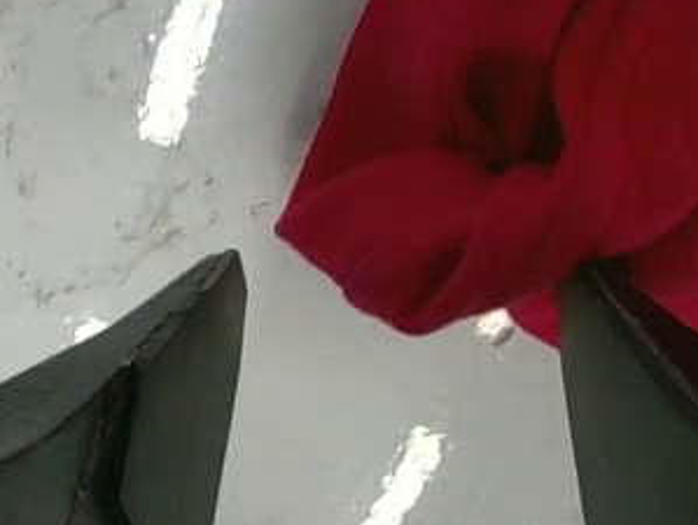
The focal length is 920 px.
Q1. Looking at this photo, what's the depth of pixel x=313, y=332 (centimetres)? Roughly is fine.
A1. Estimated at 19 cm.

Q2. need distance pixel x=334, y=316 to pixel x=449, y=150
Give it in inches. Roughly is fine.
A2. It's about 2 in.

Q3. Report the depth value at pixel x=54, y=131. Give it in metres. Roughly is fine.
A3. Maybe 0.17 m.

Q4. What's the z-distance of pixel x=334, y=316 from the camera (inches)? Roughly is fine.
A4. 7 in or so.

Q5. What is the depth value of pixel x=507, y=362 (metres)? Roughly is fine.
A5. Around 0.19 m.

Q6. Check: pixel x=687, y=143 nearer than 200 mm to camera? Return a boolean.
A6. true

